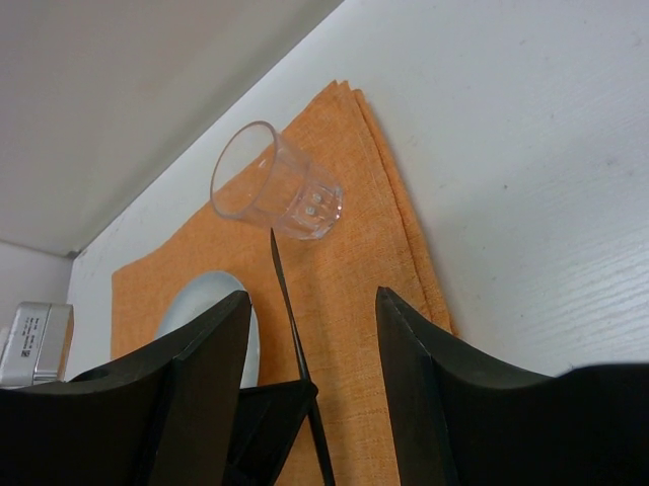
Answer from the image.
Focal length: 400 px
Query: Compared to the spot at pixel (347, 16), how much farther from the lens is the spot at pixel (173, 87)?
Result: roughly 97 mm
Query: Is the spot at pixel (528, 102) more in the foreground than the spot at pixel (1, 306)? Write 1 for yes and 0 for no.
Result: 1
Query: checking depth order, the spot at pixel (236, 297) or the spot at pixel (379, 154) nearer the camera?
Result: the spot at pixel (236, 297)
Query: Please report the distance between the lens and the spot at pixel (213, 162).
Result: roughly 553 mm
